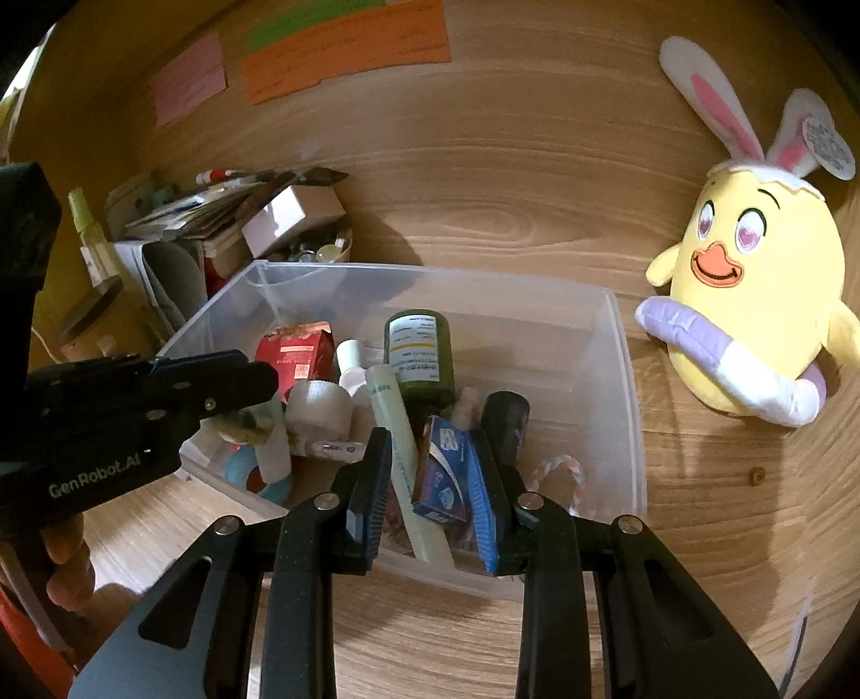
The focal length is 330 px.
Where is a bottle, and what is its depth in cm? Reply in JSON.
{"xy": [416, 333], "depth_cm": 18.7}
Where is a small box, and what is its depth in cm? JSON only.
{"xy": [302, 207], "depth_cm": 24.0}
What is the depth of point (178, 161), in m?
0.291
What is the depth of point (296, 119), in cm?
24.3
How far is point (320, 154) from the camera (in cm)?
26.7
